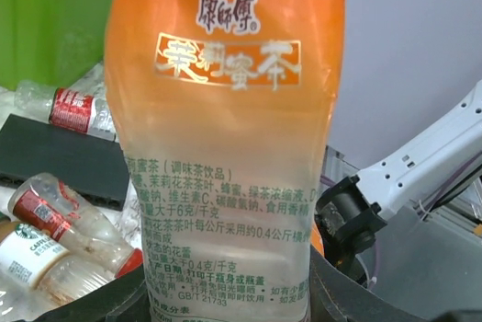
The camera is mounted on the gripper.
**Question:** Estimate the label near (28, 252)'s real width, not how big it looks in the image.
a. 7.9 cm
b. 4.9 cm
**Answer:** b. 4.9 cm

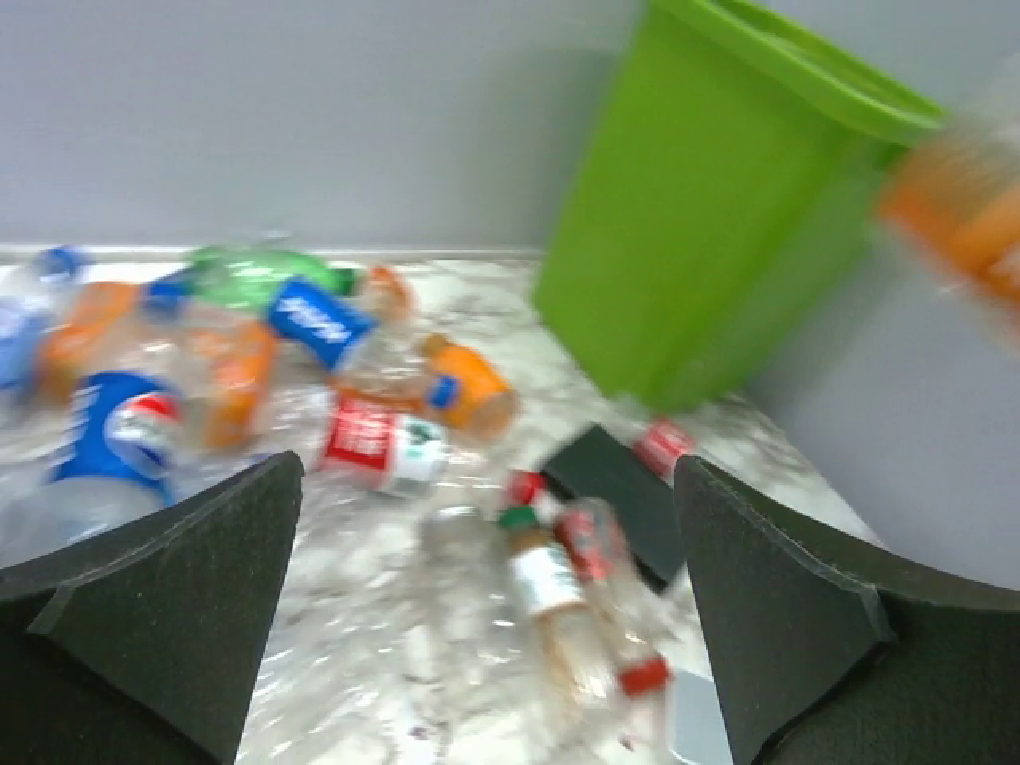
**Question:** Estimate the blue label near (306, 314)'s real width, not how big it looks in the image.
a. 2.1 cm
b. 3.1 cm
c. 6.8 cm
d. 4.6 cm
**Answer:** d. 4.6 cm

